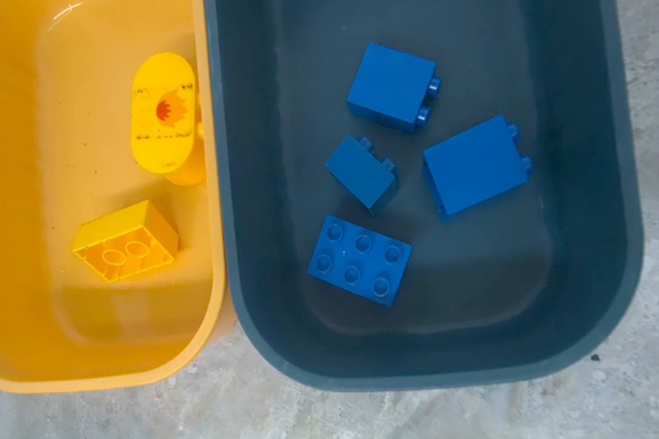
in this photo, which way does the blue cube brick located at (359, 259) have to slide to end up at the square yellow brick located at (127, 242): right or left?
left
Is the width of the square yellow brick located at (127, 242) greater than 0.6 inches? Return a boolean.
true
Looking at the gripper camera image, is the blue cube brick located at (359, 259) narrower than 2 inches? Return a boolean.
true
